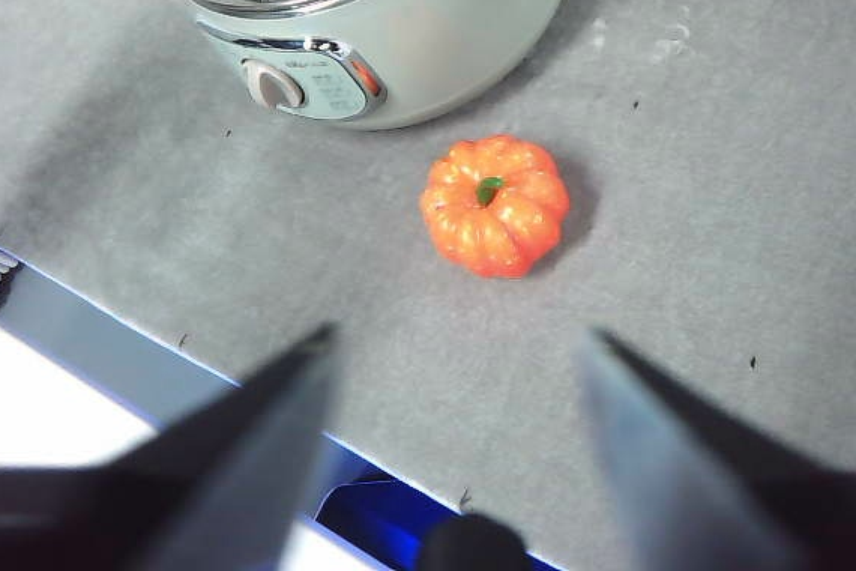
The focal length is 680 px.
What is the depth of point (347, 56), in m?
0.368
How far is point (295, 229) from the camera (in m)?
0.458
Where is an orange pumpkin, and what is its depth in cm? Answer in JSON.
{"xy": [494, 203], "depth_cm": 36.3}
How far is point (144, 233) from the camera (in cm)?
49.8
